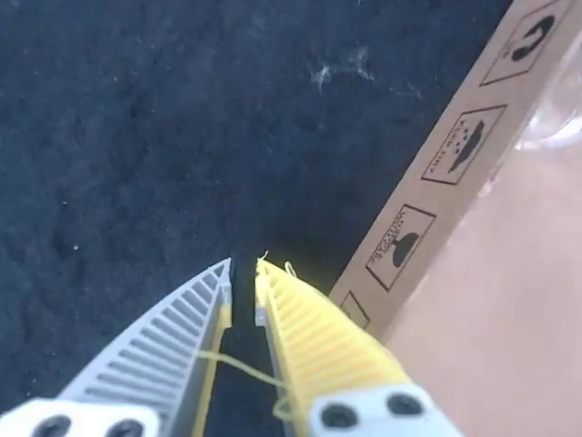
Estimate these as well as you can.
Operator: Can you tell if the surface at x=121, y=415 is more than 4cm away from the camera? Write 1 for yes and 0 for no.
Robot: 1
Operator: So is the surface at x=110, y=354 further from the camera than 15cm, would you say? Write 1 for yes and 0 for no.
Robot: 0
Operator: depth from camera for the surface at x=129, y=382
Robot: Looks like 8.9cm.
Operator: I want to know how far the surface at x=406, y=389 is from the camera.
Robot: Roughly 8.2cm from the viewpoint.
